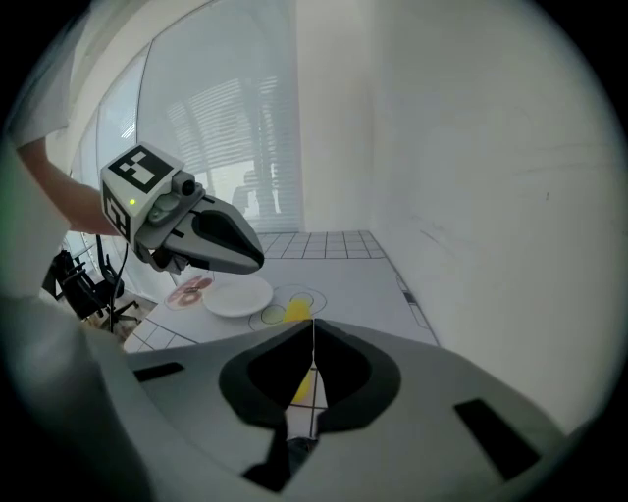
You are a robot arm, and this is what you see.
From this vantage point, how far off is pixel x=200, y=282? 13.2 inches
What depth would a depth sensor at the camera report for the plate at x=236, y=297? 11.3 inches
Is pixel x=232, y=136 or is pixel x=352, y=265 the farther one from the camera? pixel x=232, y=136
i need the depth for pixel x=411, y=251 11.0 inches
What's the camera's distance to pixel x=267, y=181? 22.4 inches
